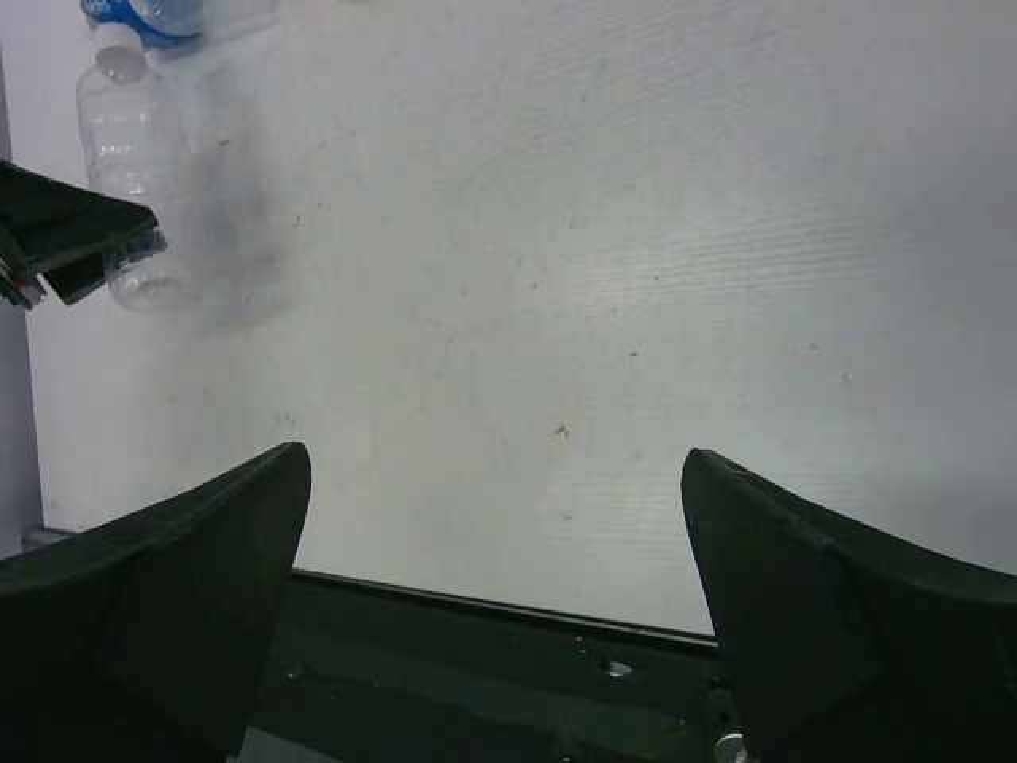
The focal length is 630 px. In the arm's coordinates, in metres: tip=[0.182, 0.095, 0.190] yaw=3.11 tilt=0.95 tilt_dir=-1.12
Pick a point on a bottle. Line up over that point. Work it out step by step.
Bottle: pixel (129, 120)
Going straight down, the gripper lands at: (705, 397)
Offset right in the picture ≈ -0.390 m
Offset up in the picture ≈ 0.183 m
Picture right, in the arm's axes = (cos(yaw), sin(yaw)) = (cos(3.11), sin(3.11)) = (-1.000, 0.032)
Picture up, in the arm's axes = (-sin(yaw), cos(yaw)) = (-0.032, -1.000)
Move = offset right × picture right + offset up × picture up = -0.390 × (-1.000, 0.032) + 0.183 × (-0.032, -1.000) = (0.384, -0.195) m
New position = tip + move = (0.182, 0.095) + (0.384, -0.195) = (0.566, -0.100) m
Length of the move = √(0.384² + (-0.195)²) = 0.431 m
Lined up to begin with (within 0.02 m)? 0.431 ≥ 0.02, so no
